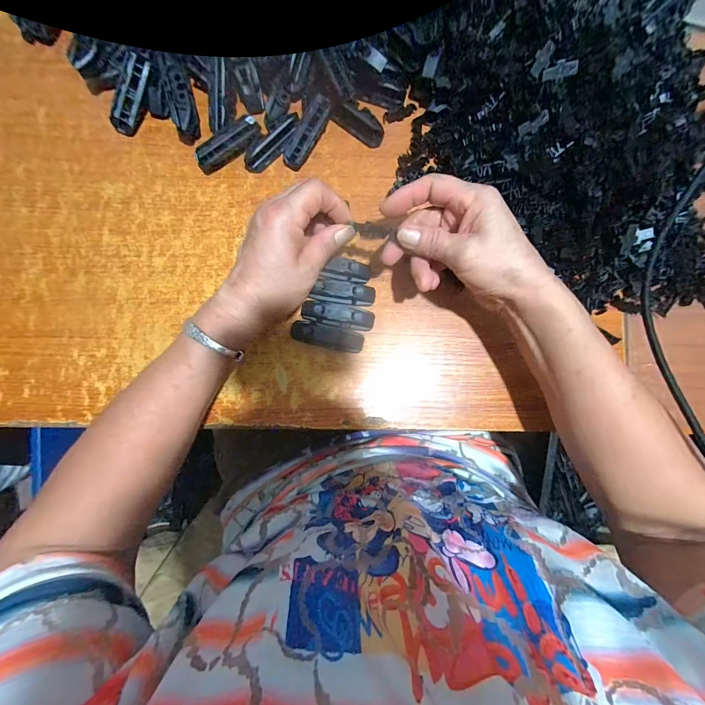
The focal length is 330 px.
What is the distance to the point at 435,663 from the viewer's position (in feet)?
0.545

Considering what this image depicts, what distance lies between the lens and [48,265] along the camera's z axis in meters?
0.335

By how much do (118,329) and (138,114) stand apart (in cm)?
22.8

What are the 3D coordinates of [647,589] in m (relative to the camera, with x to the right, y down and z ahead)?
(0.167, 0.134, 0.185)

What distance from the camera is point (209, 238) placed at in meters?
0.340

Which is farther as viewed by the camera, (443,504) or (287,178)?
(287,178)

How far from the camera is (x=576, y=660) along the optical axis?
6.18 inches

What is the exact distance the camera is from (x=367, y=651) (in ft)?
0.562

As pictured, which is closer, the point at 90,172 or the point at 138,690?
the point at 138,690

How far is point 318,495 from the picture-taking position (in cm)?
31.6

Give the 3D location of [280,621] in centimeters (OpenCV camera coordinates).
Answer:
(-4.0, 15.2, 18.4)

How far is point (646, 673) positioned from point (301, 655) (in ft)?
0.531

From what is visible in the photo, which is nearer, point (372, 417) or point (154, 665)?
point (154, 665)

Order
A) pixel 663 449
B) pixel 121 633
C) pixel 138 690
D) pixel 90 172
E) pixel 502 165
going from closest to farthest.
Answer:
1. pixel 138 690
2. pixel 121 633
3. pixel 663 449
4. pixel 502 165
5. pixel 90 172

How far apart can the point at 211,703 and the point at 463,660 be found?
0.393ft

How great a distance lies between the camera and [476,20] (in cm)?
29.3

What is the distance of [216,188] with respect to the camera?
34.5cm

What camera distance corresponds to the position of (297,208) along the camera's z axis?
24.2cm

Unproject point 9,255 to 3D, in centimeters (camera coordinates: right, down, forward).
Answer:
(-35.6, -10.1, 33.6)

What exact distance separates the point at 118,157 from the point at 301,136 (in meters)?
0.195

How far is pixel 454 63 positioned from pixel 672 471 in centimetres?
38.8

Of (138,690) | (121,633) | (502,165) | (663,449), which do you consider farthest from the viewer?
(502,165)

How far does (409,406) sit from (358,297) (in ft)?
0.402
